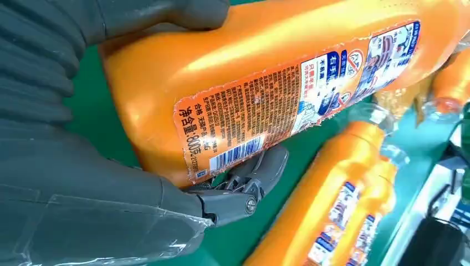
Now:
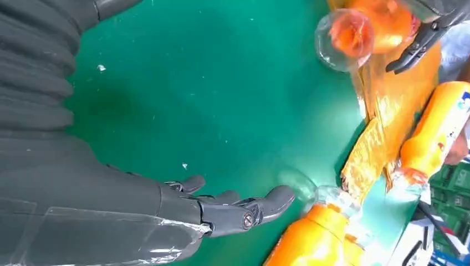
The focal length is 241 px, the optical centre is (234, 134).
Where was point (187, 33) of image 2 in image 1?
out of view
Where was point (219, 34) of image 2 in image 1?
out of view
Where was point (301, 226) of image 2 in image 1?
[339, 138]
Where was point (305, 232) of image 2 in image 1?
[343, 142]
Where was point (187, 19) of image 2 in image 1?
out of view
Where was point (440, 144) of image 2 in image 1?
out of view
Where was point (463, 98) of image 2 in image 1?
out of view
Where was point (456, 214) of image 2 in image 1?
out of view
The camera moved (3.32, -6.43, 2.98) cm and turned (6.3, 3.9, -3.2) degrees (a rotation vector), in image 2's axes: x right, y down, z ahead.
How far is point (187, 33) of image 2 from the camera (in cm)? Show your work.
In image 1: out of view, so can't triangulate
Depth by eye ≈ 19.0 cm
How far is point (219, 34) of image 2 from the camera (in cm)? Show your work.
In image 1: out of view, so can't triangulate
Depth by eye ≈ 20.8 cm
